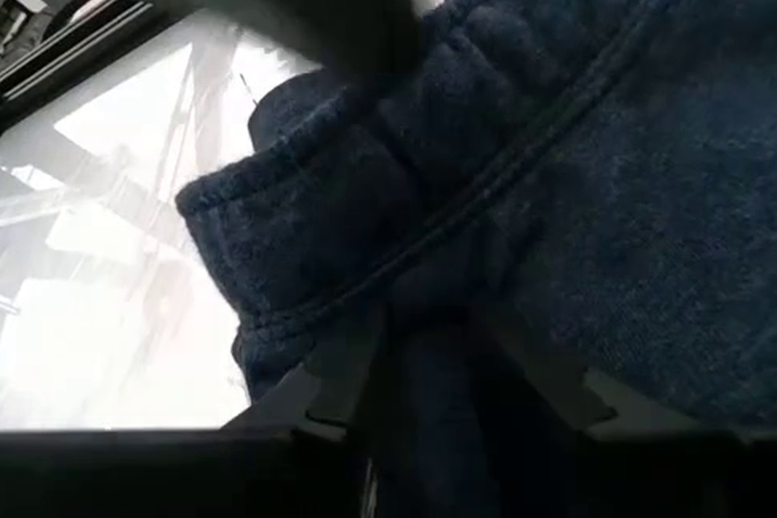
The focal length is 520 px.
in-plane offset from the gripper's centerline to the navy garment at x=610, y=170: right by 0.038 m, then up by 0.031 m
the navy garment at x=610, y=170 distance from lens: 0.105 m
